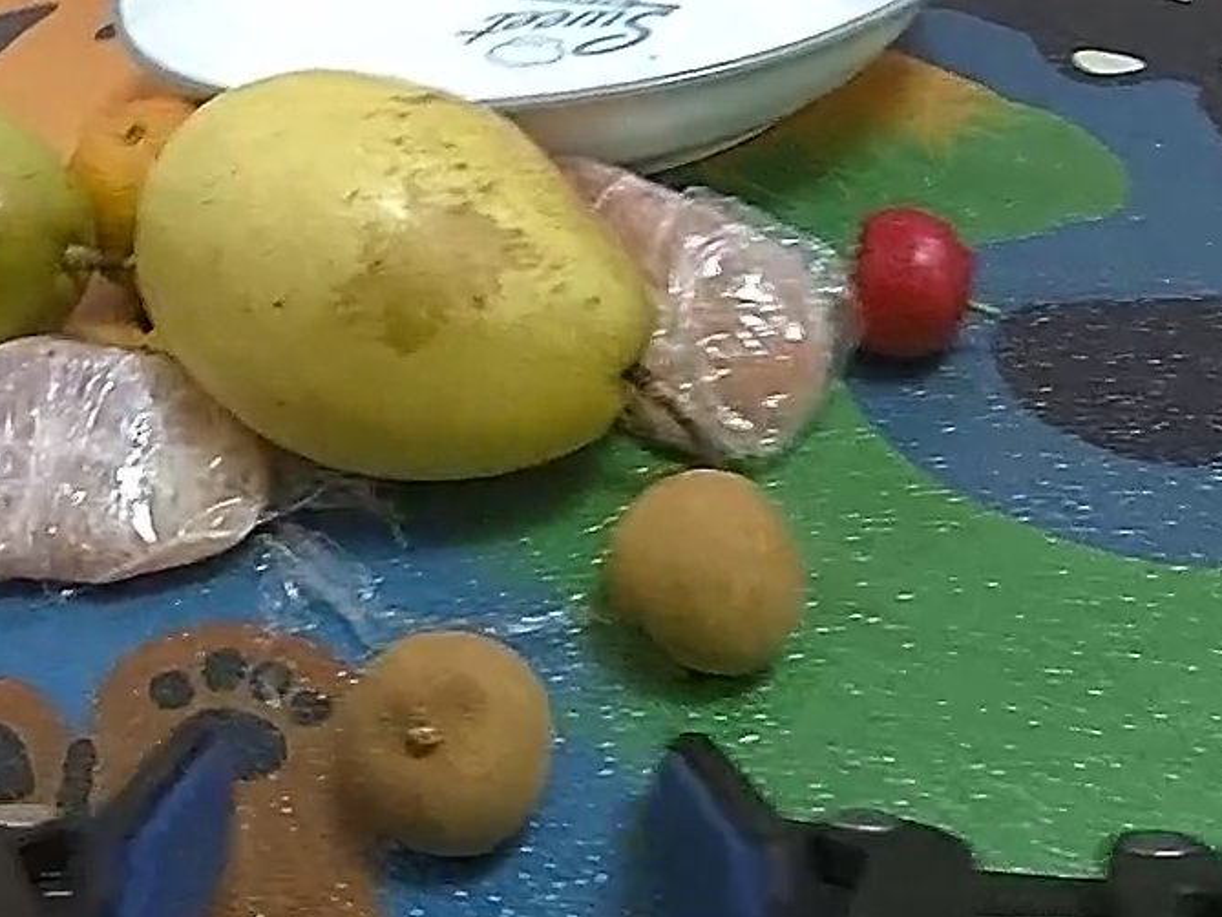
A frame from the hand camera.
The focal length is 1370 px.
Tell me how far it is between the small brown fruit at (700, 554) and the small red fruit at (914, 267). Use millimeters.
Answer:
My estimate is 73 millimeters.
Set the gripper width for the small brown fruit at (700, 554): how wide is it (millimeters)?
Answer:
It measures about 28 millimeters.
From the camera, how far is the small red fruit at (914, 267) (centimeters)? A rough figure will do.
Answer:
21 centimeters, roughly.
